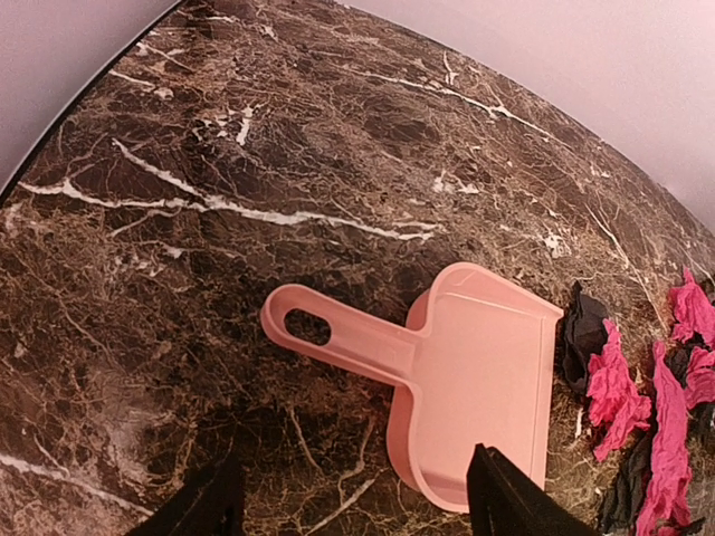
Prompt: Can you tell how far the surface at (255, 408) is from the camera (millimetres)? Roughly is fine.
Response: 177 mm

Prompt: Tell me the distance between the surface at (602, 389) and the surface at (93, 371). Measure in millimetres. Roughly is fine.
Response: 306 mm

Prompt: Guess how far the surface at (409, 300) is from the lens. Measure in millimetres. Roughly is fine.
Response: 229 mm

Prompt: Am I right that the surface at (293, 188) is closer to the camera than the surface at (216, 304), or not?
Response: No

